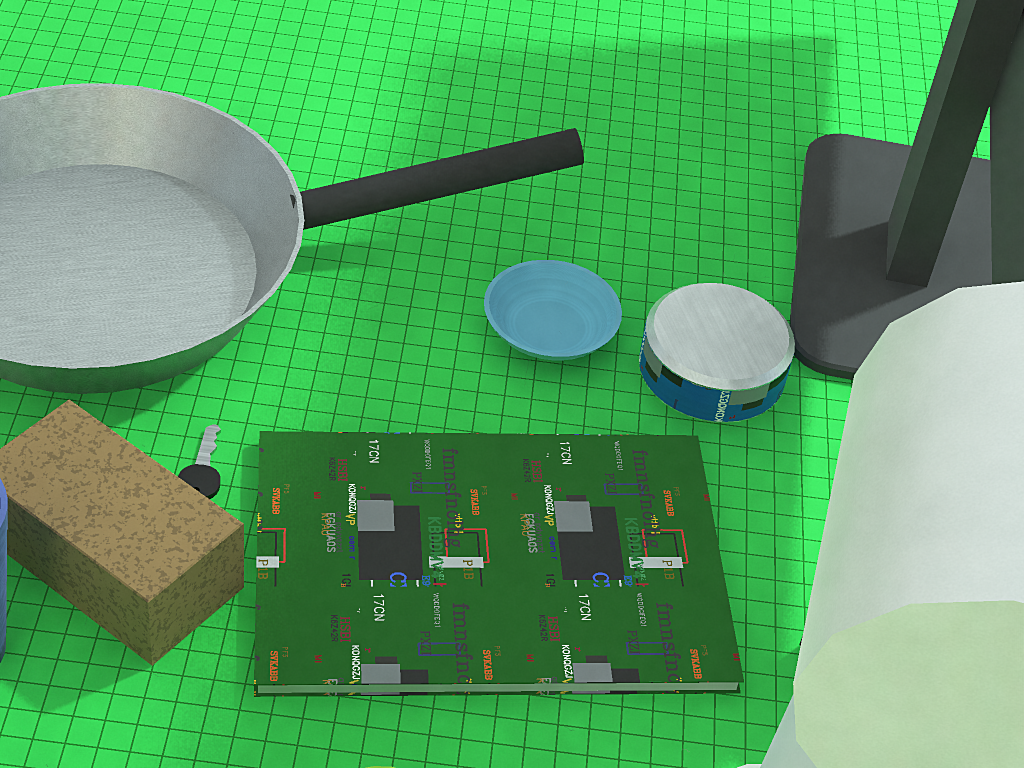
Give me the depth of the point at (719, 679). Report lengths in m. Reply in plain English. Maybe 0.948 m.
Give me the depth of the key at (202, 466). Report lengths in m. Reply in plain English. Maybe 1.020 m.
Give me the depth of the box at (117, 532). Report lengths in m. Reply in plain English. Maybe 0.923 m.
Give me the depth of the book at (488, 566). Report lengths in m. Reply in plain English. Maybe 0.983 m.
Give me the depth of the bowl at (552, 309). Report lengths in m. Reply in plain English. Maybe 1.128 m.
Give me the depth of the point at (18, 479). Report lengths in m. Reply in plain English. Maybe 0.940 m.
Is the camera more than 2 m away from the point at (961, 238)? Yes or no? No
